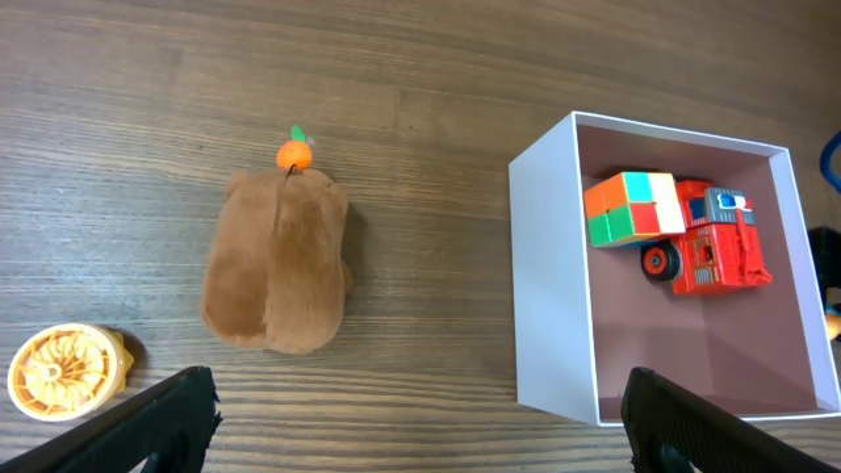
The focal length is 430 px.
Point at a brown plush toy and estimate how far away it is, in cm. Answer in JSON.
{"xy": [275, 263], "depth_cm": 20.7}
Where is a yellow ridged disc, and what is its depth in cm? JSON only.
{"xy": [55, 371], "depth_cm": 22.5}
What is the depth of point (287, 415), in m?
0.273
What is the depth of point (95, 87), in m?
0.287
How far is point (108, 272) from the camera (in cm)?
26.4
